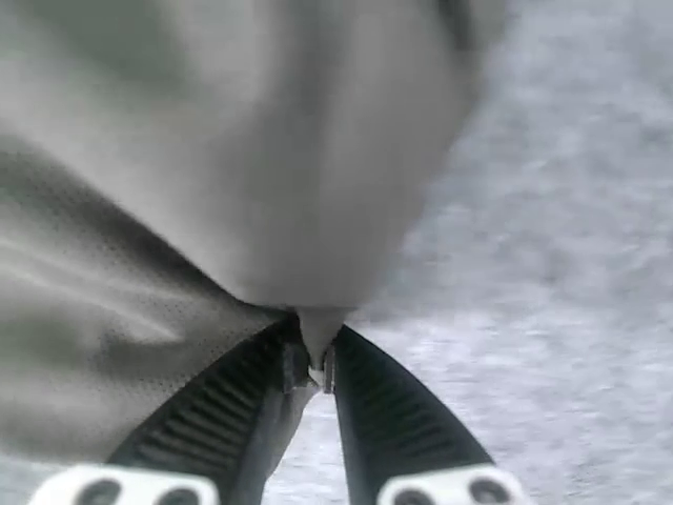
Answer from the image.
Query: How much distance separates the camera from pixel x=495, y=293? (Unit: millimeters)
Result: 114 mm from the camera.
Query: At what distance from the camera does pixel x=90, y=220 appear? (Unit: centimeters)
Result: 11.1 cm, roughly.
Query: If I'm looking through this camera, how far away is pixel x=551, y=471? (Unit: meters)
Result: I'd say 0.166 m.
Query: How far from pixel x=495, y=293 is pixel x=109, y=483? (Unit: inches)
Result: Roughly 3.4 in.
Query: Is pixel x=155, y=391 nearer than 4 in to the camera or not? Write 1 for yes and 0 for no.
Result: 0
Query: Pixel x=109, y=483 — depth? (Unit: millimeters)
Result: I'd estimate 72 mm.
